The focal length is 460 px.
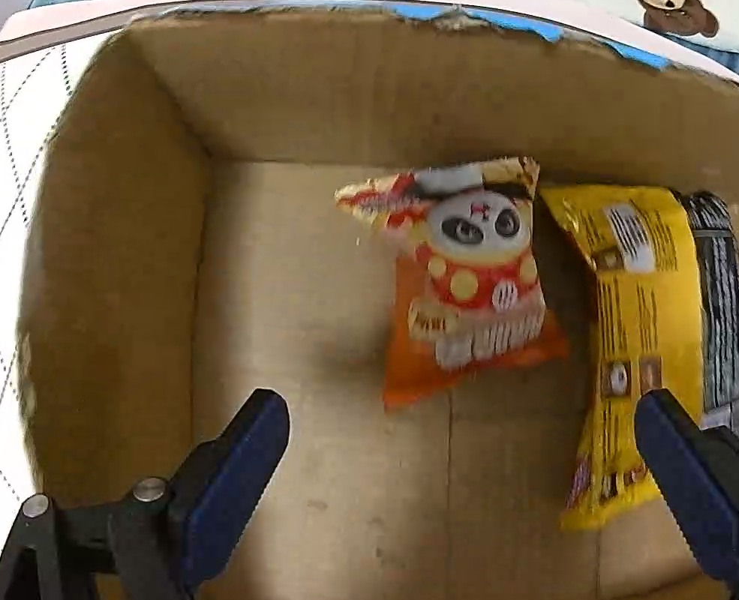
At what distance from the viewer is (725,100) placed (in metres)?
0.11

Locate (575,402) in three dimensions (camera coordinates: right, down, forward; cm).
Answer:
(9.8, 5.2, 20.3)

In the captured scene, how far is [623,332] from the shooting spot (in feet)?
0.56

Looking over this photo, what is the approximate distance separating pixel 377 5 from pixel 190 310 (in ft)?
0.49

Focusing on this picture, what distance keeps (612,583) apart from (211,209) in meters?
0.29

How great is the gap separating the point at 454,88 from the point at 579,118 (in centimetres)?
5.0

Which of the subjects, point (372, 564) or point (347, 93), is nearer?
point (347, 93)

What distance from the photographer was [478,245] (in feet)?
0.53

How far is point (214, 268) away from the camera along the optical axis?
207mm

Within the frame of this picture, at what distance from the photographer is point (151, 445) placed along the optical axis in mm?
162

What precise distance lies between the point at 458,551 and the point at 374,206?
163 millimetres

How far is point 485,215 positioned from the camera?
0.16 metres

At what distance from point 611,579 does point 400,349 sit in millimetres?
179

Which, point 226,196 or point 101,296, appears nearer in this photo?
point 101,296

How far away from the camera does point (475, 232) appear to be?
163mm

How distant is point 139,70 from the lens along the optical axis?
4.87 inches

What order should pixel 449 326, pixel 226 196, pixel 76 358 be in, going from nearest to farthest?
1. pixel 76 358
2. pixel 449 326
3. pixel 226 196

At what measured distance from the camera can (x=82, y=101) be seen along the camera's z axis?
4.29 inches

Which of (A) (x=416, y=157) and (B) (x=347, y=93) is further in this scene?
(A) (x=416, y=157)

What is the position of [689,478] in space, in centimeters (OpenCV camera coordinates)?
(6.3, 3.9, 7.2)

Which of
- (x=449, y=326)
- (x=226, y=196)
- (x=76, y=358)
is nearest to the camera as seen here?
(x=76, y=358)

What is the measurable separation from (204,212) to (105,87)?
0.09 m

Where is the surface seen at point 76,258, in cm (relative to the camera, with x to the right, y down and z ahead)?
(-9.2, -1.0, 12.2)
